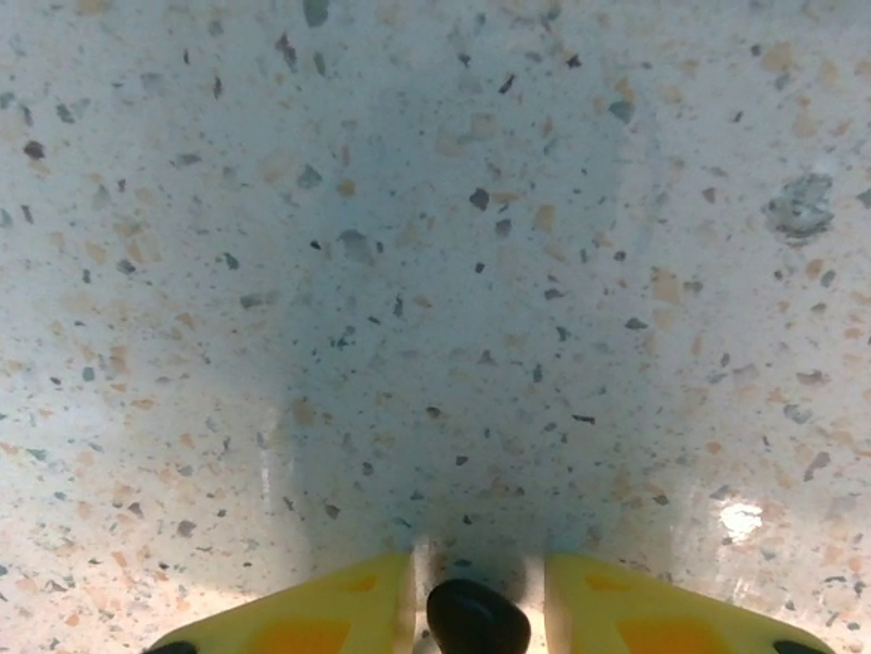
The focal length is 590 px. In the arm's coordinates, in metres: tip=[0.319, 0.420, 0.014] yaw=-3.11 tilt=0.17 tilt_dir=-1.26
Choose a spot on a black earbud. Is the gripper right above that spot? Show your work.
Black earbud: pixel (472, 642)
Spot straight below the gripper: (479, 581)
Offset right in the image ≈ 0.000 m
Offset up in the image ≈ -0.002 m
Image right, in the arm's axes = (cos(yaw), sin(yaw)) = (cos(-3.11), sin(-3.11)) = (-1.000, -0.032)
Image up, in the arm's axes = (-sin(yaw), cos(yaw)) = (0.032, -1.000)
Move = offset right × image right + offset up × image up = 0.000 × (-1.000, -0.032) + (-0.002) × (0.032, -1.000) = (0.000, 0.002) m
Goal = tip + move = (0.319, 0.420) + (0.000, 0.002) = (0.319, 0.422) m
Length of the move = √(0.000² + 0.002²) = 0.002 m
Lined up (within 0.02 m)? 0.002 < 0.02, so yes
